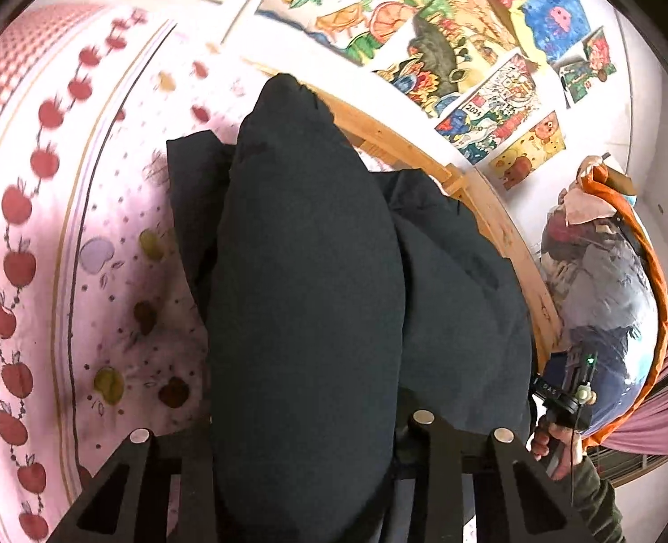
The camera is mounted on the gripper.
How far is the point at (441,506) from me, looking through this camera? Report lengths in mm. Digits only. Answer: 40
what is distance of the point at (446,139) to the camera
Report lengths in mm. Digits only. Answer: 699
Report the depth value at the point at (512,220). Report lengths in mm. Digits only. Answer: 667
